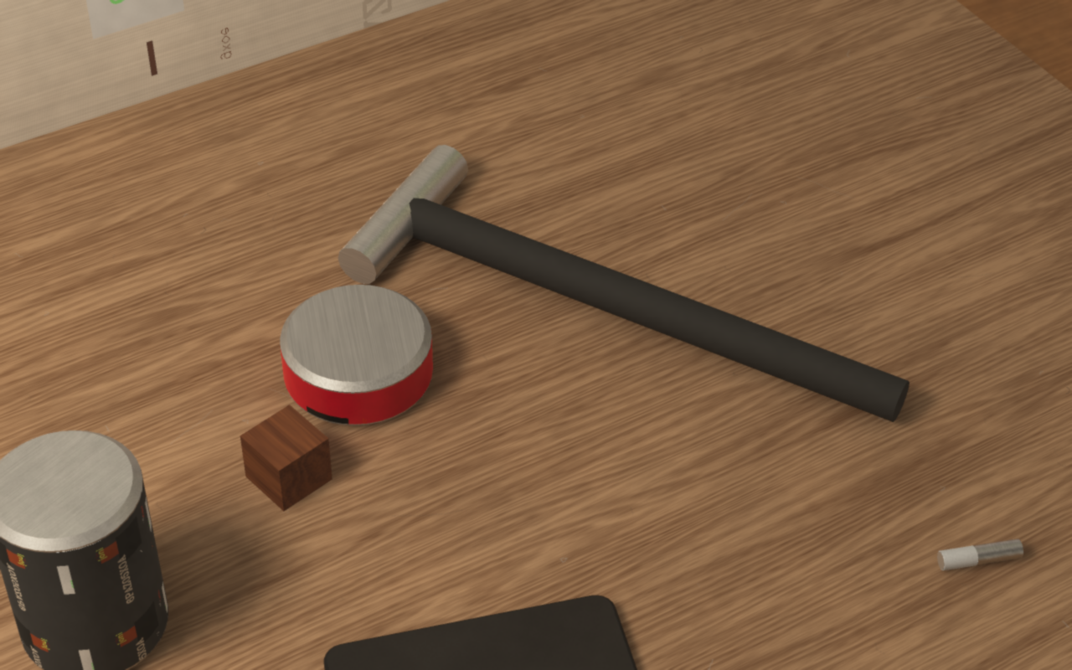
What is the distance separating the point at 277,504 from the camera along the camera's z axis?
103.2 centimetres

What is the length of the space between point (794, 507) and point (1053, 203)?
0.315m

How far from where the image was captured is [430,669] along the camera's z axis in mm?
950

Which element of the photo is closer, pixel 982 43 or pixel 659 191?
pixel 659 191

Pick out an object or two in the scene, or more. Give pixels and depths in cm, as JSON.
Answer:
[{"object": "battery", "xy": [980, 554], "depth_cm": 100.5}, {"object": "hammer", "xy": [603, 289], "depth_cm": 112.4}]

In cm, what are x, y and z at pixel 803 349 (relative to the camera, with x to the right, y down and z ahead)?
(15.1, 0.8, 108.7)

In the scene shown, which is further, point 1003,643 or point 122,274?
point 122,274

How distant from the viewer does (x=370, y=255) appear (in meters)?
1.139

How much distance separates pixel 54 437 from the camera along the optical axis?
91.8 centimetres

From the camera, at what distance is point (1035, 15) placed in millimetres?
2684

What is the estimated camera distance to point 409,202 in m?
1.170

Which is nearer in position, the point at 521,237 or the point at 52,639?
the point at 52,639

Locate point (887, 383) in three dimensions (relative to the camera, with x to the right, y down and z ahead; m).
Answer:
(0.195, 0.027, 1.069)

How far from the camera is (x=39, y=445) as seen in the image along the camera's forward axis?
2.999ft

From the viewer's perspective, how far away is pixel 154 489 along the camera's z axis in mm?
1040

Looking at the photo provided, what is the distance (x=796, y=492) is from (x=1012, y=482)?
0.120 metres

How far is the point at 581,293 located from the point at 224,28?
0.326m

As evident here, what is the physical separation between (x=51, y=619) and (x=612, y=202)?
464mm
